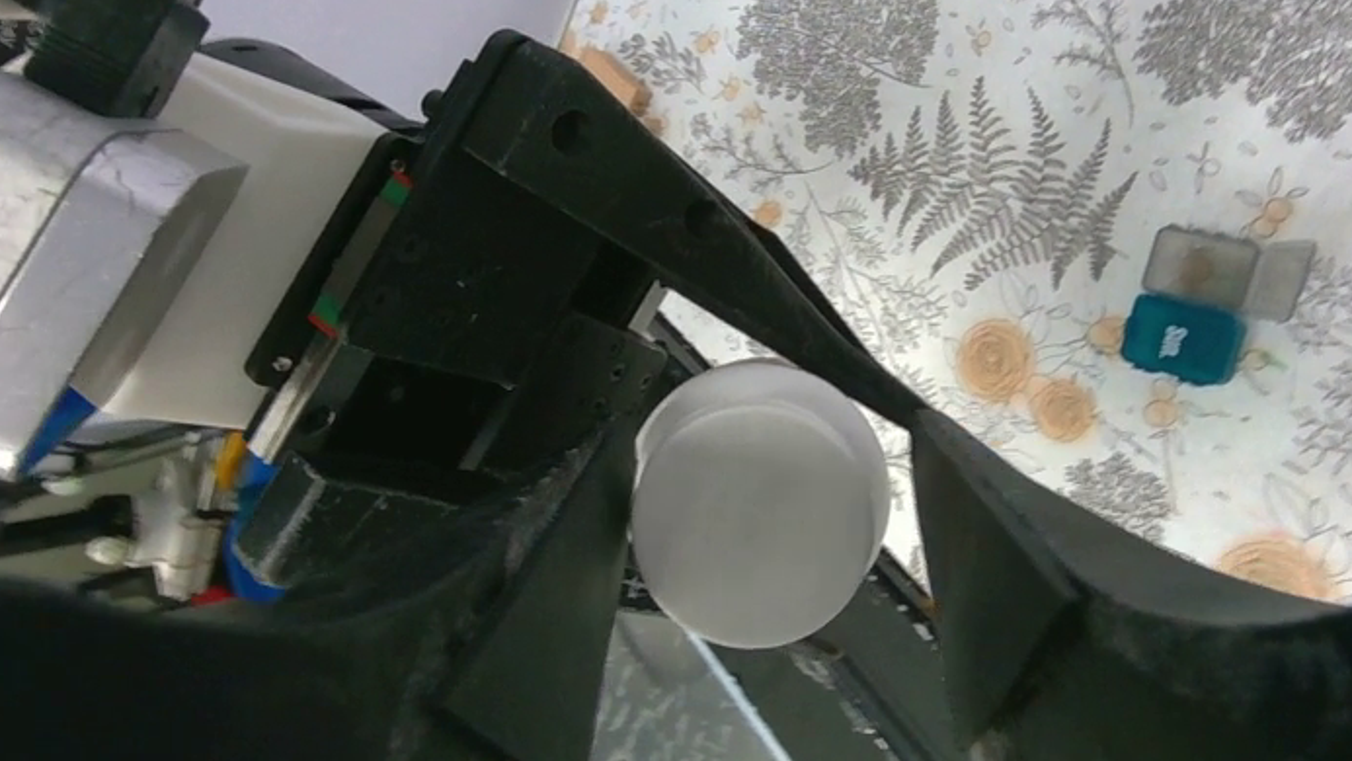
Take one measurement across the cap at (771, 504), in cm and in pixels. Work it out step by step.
Actual size ~ 4.3 cm
Endpoints: (632, 493), (889, 514)
Size in the image = sqrt((889 - 632)**2 + (514 - 493)**2) = 258 px
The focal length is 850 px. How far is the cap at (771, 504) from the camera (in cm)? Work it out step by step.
Depth = focal length * actual size / size in the image = 850 * 4.3 / 258 = 14.2 cm
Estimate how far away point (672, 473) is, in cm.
13.4
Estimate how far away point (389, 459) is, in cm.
16.8
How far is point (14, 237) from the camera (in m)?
0.088
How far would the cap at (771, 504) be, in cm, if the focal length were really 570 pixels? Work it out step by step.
Depth = focal length * actual size / size in the image = 570 * 4.3 / 258 = 9.5 cm
